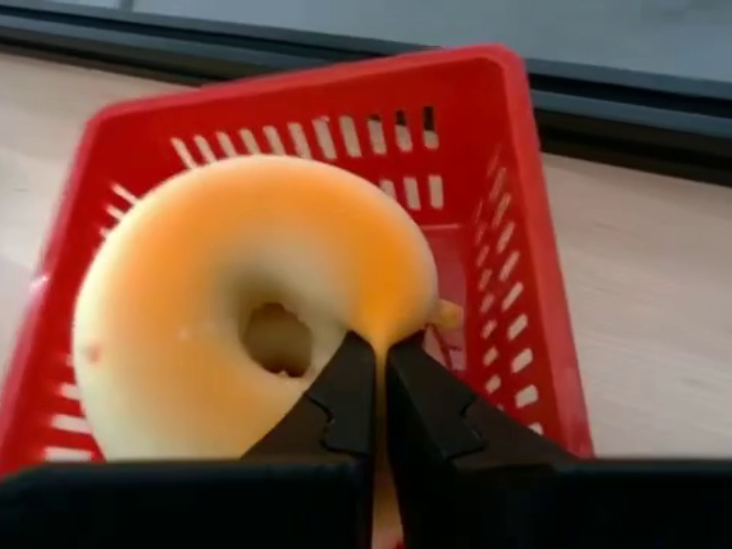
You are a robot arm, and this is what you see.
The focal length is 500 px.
How far does the camera sit from the plain glazed donut near [253, 305] in cm? 11.7
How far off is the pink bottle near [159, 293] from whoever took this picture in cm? not found
Which is more close to camera, the surface at [253, 29] or the surface at [719, 420]? surface at [719, 420]
